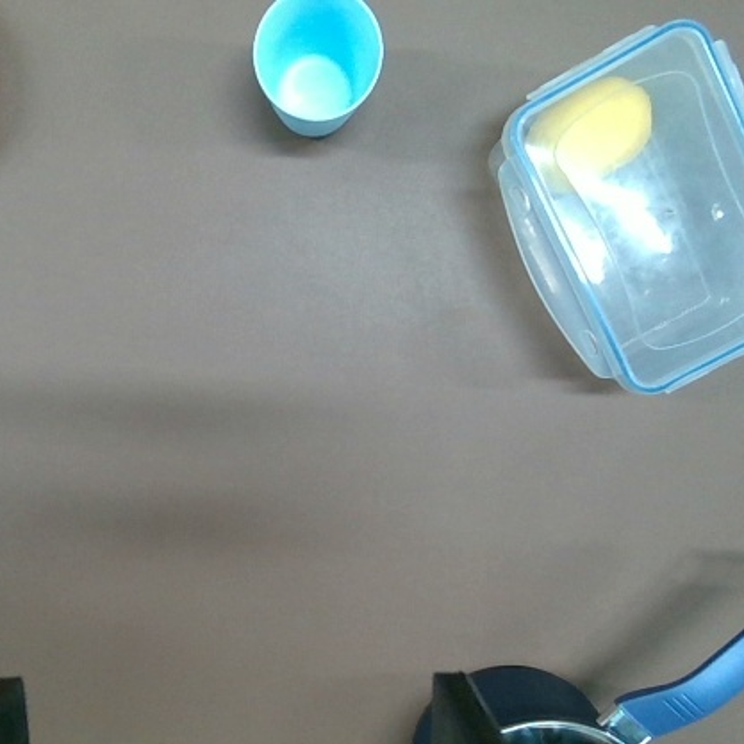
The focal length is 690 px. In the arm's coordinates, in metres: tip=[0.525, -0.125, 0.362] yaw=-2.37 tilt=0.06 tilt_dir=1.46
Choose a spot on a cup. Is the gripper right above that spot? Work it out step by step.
Cup: at (318, 49)
Spot straight below the gripper: (281, 434)
Gap right in the picture: about 0.030 m
Gap up in the picture: about 0.270 m
Picture right, in the arm's axes = (cos(yaw), sin(yaw)) = (cos(-2.37), sin(-2.37)) = (-0.717, -0.697)
Picture up, in the arm's axes = (-sin(yaw), cos(yaw)) = (0.697, -0.717)
Move = gap right * picture right + gap up * picture up = 0.030 * (-0.717, -0.697) + 0.270 * (0.697, -0.717) = (0.167, -0.215) m
Target = tip + move = (0.525, -0.125) + (0.167, -0.215) = (0.692, -0.340) m
Distance to move = sqrt(0.167^2 + (-0.215)^2) = 0.272 m
Lined up (within 0.02 m)? 0.272 >= 0.02, so no
